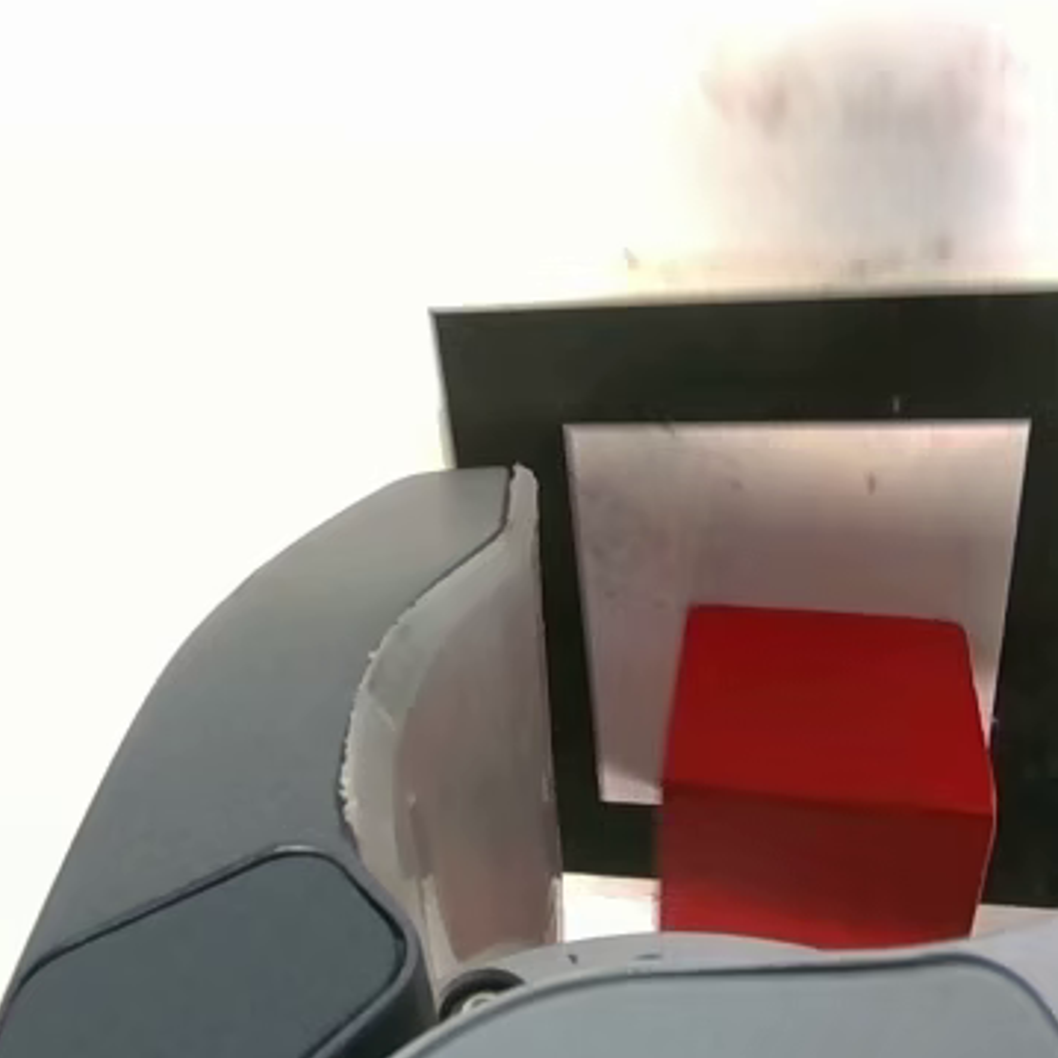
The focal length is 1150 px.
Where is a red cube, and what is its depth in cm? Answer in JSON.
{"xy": [823, 823], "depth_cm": 13.9}
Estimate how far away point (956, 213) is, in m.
0.14
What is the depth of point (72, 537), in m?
0.19
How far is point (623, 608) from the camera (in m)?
0.18
